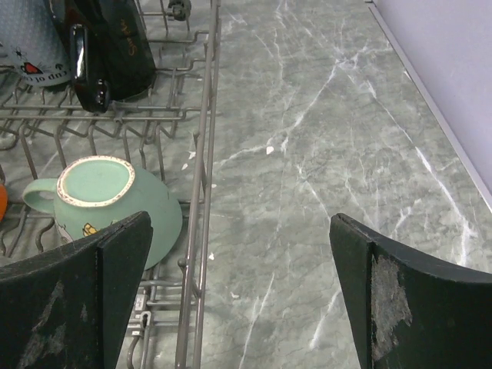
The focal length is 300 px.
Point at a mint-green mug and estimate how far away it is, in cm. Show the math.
Pixel: (100, 190)
Endpoints: (34, 180), (180, 229)
Apparent span = sqrt((180 - 34)^2 + (229 - 180)^2) = 154 px
Physical span: about 10.9 cm
Depth = focal length * physical span / apparent span = 300 * 10.9 / 154 = 21.2 cm
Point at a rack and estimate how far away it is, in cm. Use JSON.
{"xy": [41, 121], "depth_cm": 31.8}
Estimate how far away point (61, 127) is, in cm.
30.7
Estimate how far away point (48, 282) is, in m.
0.073
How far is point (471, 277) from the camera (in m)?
0.068
